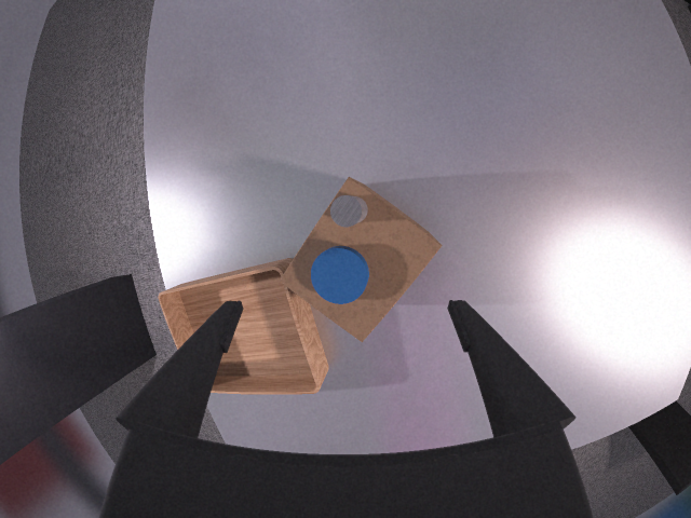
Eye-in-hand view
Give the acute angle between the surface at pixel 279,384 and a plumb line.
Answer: Around 0 deg.
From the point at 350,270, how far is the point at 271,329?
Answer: Around 12.6 cm.
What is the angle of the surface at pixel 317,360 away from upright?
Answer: Around 0 deg.
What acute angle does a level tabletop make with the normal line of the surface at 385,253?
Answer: Around 90 deg.
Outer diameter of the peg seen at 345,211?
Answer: Around 1.3 cm.
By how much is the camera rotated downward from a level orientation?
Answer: Around 74 deg.
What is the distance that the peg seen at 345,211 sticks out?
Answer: Around 2.2 cm.
